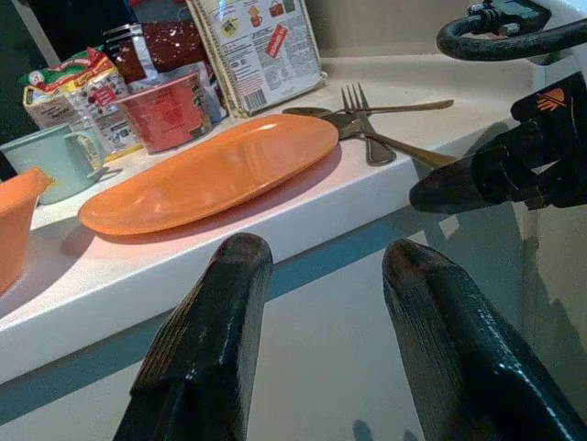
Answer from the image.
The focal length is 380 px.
> For the spot at pixel [468, 196] and the spot at pixel [243, 273], whose distance to the camera is larger?
spot at pixel [468, 196]
> For the spot at pixel [193, 293] and the spot at pixel [311, 79], whose distance to the camera is larger?
spot at pixel [311, 79]
> For the spot at pixel [359, 175] and the spot at pixel [111, 53], whose distance to the camera is larger?
spot at pixel [111, 53]
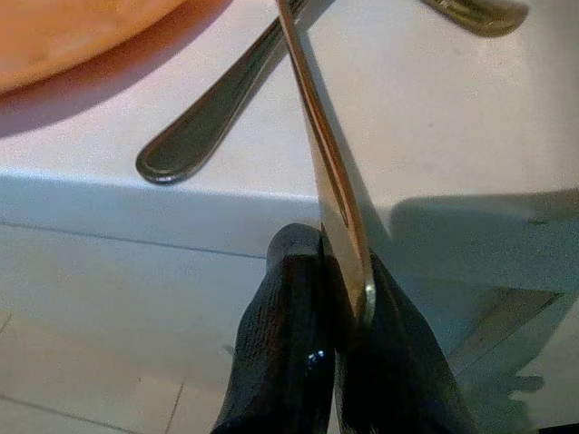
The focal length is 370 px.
> For the spot at pixel [361, 16] and the spot at pixel [142, 176], whose distance to the camera is larger?
spot at pixel [361, 16]
> For the spot at pixel [188, 237] and the spot at pixel [188, 146], whose distance to the camera is larger?
spot at pixel [188, 237]
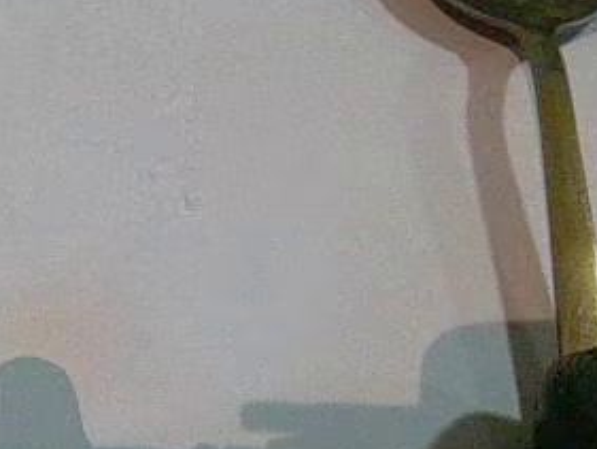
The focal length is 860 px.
> For the spot at pixel [287, 164] and the spot at pixel [205, 413], whose distance to the camera is larger?
spot at pixel [287, 164]
